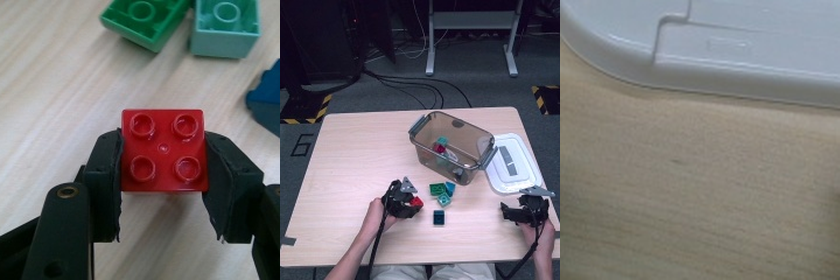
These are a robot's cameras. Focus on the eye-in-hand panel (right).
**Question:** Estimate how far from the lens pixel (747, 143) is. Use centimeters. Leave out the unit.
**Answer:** 11.3

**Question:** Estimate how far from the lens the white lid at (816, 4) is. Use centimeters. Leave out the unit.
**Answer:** 12.9

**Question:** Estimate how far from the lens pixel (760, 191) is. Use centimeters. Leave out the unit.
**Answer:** 10.7

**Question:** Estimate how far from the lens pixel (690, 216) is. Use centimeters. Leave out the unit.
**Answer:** 10.2

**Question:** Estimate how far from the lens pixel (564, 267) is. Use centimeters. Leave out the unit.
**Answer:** 9.3

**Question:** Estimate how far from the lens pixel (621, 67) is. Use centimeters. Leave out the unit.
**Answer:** 11.1

